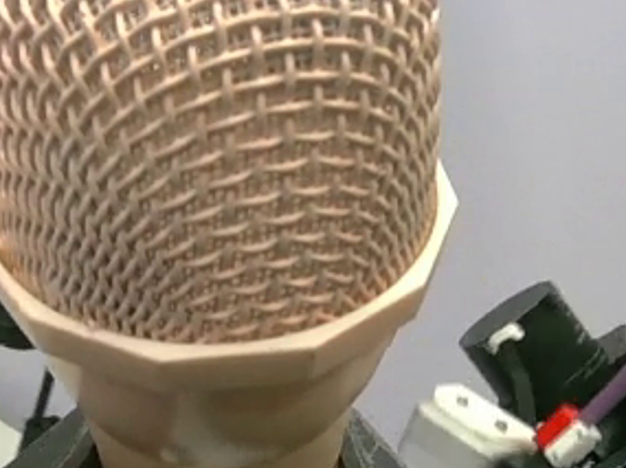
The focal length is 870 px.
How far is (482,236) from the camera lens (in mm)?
792

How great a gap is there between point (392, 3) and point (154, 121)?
23 mm

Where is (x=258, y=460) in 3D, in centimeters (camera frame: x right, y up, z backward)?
(-0.6, -2.5, -9.4)

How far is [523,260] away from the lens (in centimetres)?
78.3

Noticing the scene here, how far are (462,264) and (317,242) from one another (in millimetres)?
736

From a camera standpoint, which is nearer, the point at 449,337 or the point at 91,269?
the point at 91,269

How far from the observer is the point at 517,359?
0.424 meters

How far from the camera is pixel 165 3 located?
0.229 feet

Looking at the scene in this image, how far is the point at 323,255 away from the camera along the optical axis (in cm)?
7.8

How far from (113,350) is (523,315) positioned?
36.9 cm

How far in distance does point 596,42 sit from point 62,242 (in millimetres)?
727

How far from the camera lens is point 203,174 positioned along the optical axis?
2.81 inches

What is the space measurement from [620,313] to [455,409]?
0.461m

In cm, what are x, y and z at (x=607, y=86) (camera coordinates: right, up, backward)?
(24.1, 11.9, -74.3)

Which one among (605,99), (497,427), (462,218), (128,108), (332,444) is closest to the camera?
(128,108)

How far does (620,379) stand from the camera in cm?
40.6

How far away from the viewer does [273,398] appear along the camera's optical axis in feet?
0.273

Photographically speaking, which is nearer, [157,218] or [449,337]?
[157,218]

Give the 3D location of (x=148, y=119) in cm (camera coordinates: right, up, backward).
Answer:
(-1.3, 0.9, -7.0)

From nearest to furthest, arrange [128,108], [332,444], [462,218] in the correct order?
[128,108], [332,444], [462,218]

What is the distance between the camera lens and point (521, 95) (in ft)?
2.509

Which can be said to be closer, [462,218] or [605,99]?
[605,99]
